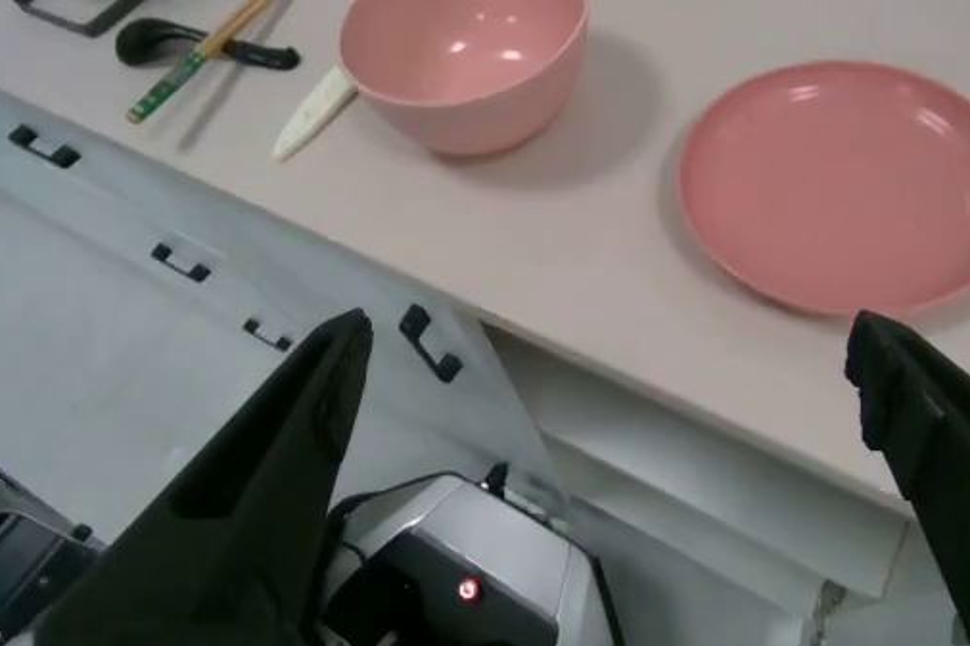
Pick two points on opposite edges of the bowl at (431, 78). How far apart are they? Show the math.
True size: about 13.3 cm
Edge pixels: (351, 78), (576, 78)
Apparent size = 576 - 351 = 225 px
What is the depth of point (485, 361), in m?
0.515
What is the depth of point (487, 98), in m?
0.314
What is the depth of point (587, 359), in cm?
31.9
